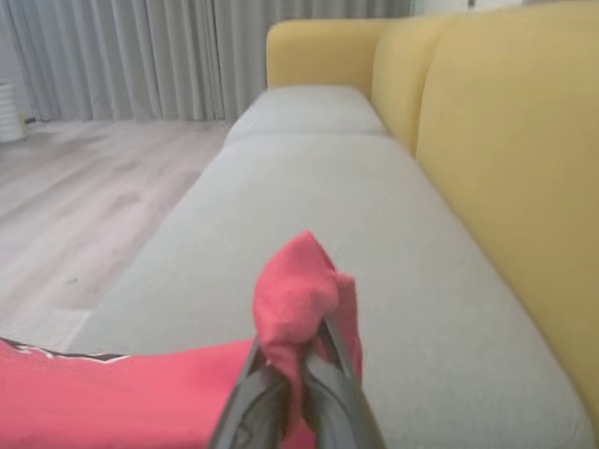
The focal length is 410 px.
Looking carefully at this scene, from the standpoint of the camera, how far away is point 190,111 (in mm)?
3421

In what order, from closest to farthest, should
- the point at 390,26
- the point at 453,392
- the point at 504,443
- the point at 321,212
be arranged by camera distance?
1. the point at 504,443
2. the point at 453,392
3. the point at 321,212
4. the point at 390,26

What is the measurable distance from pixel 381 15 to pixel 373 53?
0.997m

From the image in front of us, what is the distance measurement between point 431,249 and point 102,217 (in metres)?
1.430

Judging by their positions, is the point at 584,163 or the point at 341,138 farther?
the point at 341,138

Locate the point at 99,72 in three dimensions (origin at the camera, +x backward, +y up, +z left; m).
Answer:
(-3.377, 1.199, 1.591)

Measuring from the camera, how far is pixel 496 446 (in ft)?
1.062

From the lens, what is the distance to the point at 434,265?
0.550m

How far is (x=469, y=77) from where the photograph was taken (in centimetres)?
88.1

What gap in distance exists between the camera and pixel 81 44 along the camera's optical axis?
3.303m

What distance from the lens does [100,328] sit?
1.478ft

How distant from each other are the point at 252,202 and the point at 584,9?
0.575 m

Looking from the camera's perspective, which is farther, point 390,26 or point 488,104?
point 390,26

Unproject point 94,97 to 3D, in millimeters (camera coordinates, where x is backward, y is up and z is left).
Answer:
(-3450, 1030, 1677)

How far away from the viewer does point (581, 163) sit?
0.481m

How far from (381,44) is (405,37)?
0.596 meters

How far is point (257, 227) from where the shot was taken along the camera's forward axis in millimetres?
641

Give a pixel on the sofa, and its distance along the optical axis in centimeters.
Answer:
(342,196), 77.4 centimeters

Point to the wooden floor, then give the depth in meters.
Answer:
(35,189), 1.948 meters
